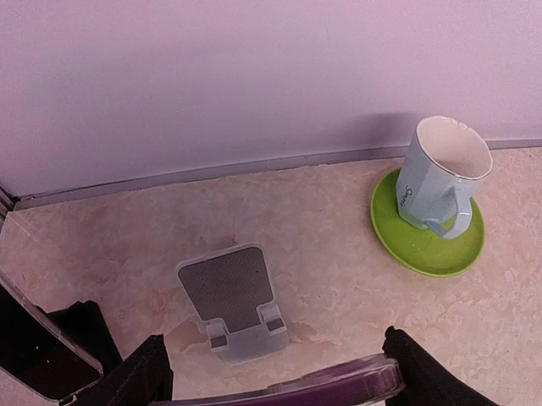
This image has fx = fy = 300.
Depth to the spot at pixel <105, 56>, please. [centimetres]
24 cm.
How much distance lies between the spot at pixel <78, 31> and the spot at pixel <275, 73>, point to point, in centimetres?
21 cm.
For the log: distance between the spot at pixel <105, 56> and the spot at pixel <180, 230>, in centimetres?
21 cm.
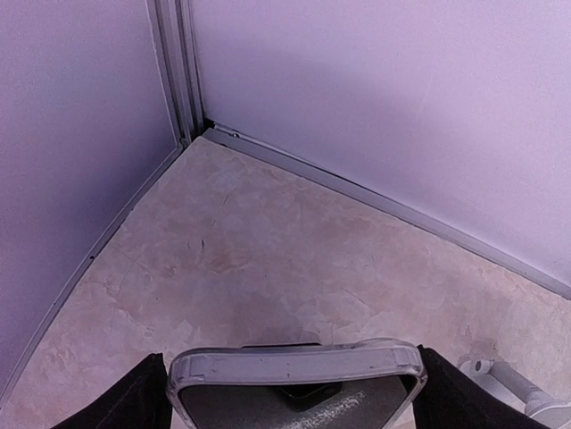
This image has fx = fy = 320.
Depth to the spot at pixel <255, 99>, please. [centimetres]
33 cm.
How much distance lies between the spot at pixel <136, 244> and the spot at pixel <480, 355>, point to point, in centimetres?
35 cm.
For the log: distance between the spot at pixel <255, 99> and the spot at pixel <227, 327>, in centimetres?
24 cm.
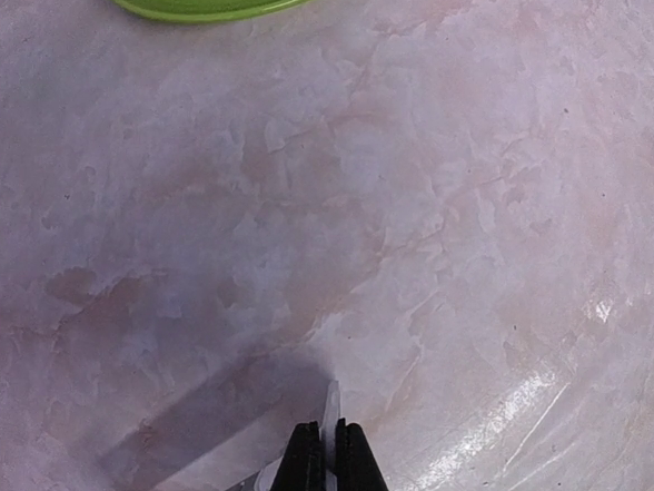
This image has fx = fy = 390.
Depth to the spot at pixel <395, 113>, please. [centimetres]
15 cm.
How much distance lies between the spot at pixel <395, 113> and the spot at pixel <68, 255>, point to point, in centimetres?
15 cm.
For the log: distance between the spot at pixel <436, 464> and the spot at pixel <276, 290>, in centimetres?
10 cm.
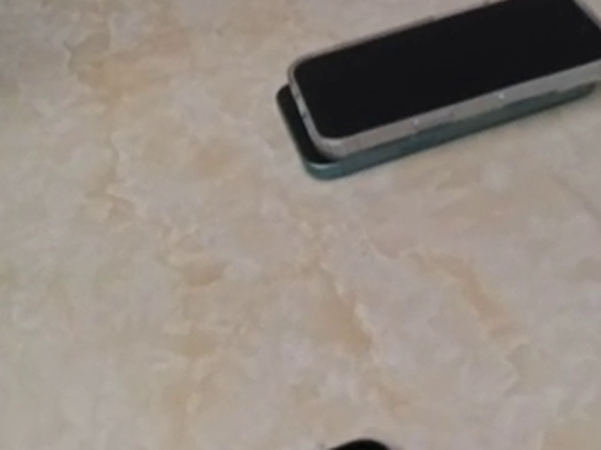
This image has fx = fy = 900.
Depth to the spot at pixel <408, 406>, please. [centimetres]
32 cm.
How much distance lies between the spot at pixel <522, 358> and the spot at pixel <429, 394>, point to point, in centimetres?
4 cm.
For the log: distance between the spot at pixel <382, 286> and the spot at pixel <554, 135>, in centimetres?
11 cm.
